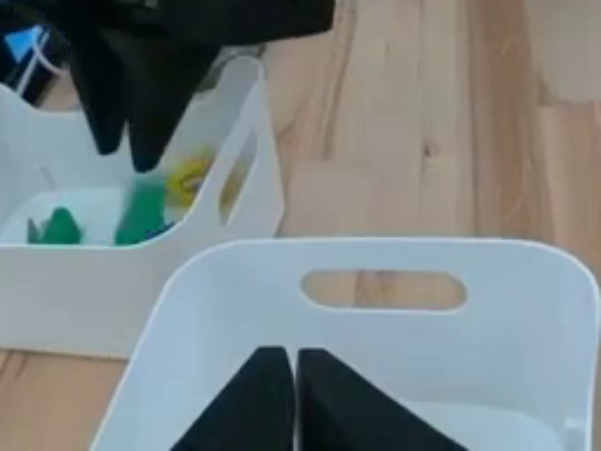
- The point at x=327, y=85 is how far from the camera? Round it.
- Approximately 49 cm
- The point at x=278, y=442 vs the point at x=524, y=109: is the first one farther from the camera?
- No
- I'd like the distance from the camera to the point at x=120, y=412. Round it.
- Approximately 23 cm
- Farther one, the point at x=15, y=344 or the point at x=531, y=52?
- The point at x=531, y=52
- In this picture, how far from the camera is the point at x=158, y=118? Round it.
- Approximately 33 cm
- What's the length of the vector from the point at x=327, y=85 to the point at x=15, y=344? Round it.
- Approximately 25 cm
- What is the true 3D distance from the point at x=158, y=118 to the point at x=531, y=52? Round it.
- Approximately 25 cm
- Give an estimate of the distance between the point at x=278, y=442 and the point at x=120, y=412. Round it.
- Approximately 16 cm
